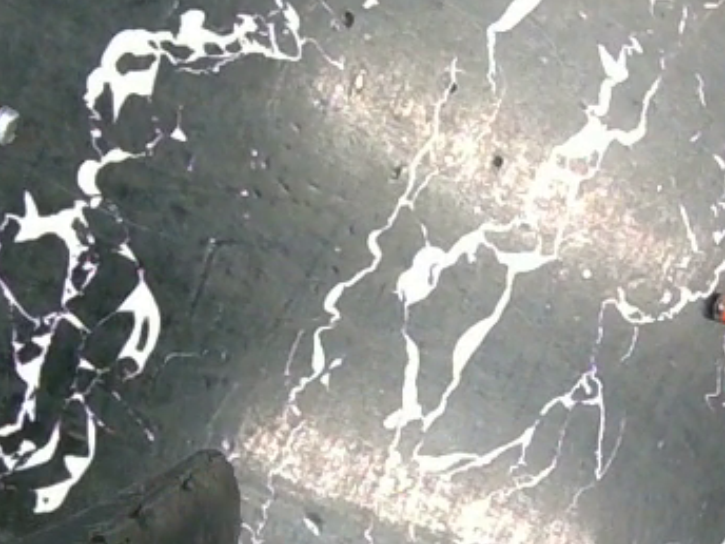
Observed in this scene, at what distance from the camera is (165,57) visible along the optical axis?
0.946 feet

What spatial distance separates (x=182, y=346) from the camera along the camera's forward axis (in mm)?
296

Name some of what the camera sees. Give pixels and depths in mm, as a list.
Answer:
- marbled table (487, 169): 302 mm

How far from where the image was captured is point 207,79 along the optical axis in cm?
29.0

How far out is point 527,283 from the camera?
1.010 ft

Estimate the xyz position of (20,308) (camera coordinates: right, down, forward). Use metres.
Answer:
(-0.099, 0.012, 0.290)

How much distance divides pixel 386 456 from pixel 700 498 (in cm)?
12.2

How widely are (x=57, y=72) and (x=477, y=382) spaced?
158mm

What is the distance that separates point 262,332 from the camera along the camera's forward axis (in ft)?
0.98

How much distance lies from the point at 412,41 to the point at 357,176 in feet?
0.15

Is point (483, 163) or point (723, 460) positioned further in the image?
point (723, 460)

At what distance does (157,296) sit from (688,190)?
0.592 feet

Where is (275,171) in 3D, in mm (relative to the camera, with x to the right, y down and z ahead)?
(-25, -30, 295)

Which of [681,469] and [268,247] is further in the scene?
[681,469]

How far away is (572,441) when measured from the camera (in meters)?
0.32

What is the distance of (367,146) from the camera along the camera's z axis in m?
0.30

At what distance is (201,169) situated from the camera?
0.29m
